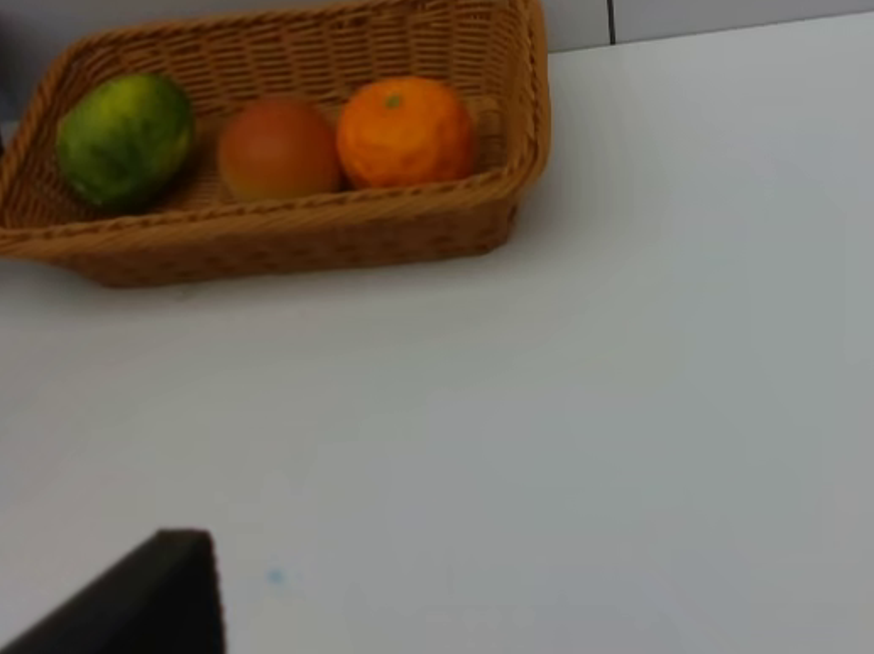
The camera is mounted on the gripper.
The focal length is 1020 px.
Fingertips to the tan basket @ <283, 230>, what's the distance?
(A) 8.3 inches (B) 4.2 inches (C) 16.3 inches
(C) 16.3 inches

